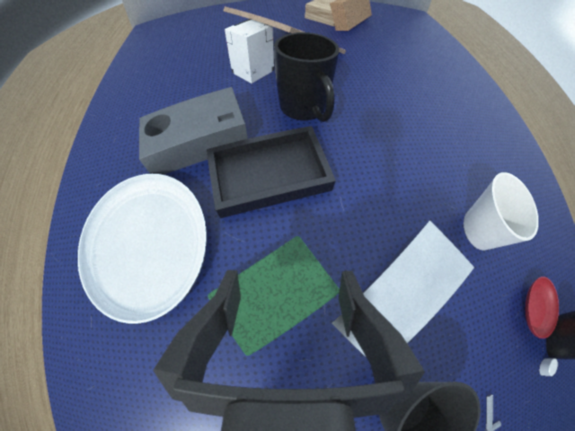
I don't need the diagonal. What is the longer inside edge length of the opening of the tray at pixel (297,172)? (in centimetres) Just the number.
12

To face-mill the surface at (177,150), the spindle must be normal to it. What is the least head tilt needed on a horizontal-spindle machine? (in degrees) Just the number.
1

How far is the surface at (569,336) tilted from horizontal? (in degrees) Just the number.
89

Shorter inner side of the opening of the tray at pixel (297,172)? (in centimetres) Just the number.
7

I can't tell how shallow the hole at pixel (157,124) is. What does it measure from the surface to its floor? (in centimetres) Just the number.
3

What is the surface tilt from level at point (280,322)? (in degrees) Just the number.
0

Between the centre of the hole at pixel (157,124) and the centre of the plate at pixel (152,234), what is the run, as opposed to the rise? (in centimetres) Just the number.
15

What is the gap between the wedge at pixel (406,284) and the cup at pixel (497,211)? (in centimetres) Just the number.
5

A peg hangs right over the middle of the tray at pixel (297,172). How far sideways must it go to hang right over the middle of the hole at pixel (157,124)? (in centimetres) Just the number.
16

